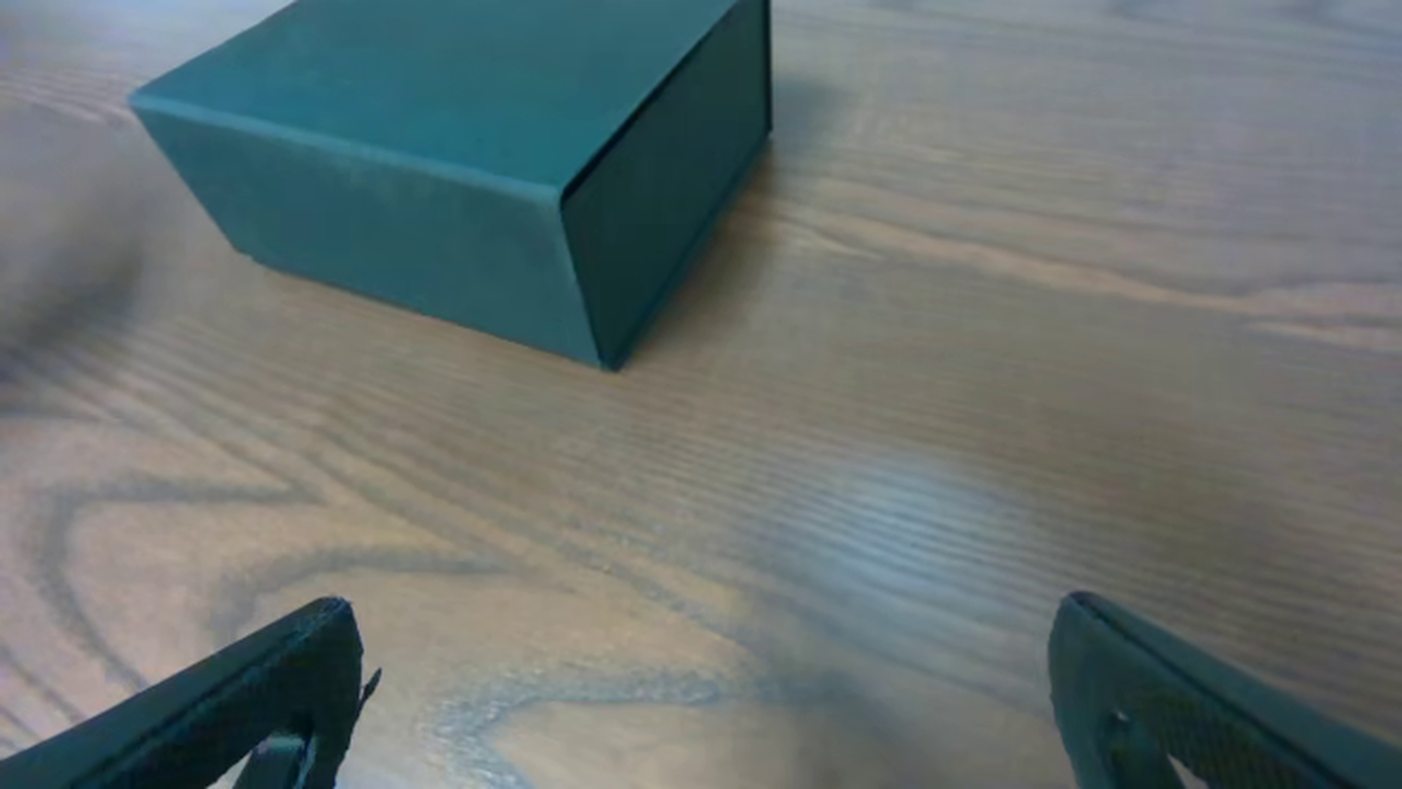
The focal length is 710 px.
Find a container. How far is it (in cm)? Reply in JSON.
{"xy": [439, 152], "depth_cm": 23.2}
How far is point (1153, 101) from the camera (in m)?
0.359
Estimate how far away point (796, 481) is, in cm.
24.3
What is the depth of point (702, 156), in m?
0.292
